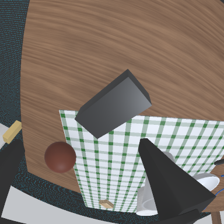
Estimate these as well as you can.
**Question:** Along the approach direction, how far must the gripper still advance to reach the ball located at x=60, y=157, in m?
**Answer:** ~0.070 meters

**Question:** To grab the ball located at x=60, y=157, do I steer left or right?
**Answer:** left

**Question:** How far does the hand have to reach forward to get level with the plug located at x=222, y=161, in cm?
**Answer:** ~3.3 centimeters

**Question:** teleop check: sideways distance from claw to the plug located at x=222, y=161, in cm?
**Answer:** 28.1 centimeters to the right

